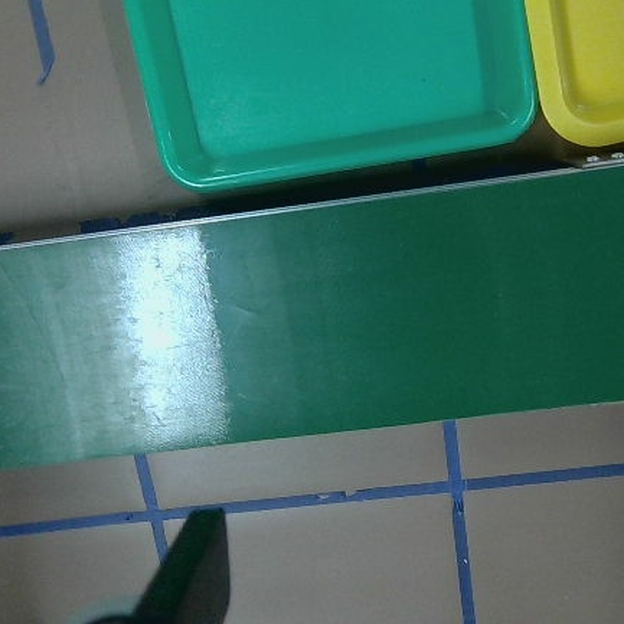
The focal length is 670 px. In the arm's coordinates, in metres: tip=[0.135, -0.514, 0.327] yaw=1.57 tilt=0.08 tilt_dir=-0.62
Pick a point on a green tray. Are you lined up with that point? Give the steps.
Green tray: pixel (309, 54)
Spot straight below the gripper: (417, 295)
Offset right in the picture ≈ -0.070 m
Offset up in the picture ≈ 0.155 m
Picture right, in the arm's axes = (cos(yaw), sin(yaw)) = (cos(1.57), sin(1.57)) = (0.001, 1.000)
Picture up, in the arm's axes = (-sin(yaw), cos(yaw)) = (-1.000, 0.001)
Move = offset right * picture right + offset up * picture up = -0.070 * (0.001, 1.000) + 0.155 * (-1.000, 0.001) = (-0.155, -0.070) m
Goal = tip + move = (0.135, -0.514) + (-0.155, -0.070) = (-0.020, -0.584) m
Distance to move = sqrt((-0.155)^2 + (-0.070)^2) = 0.170 m
Lined up (within 0.02 m)? 0.170 >= 0.02, so no
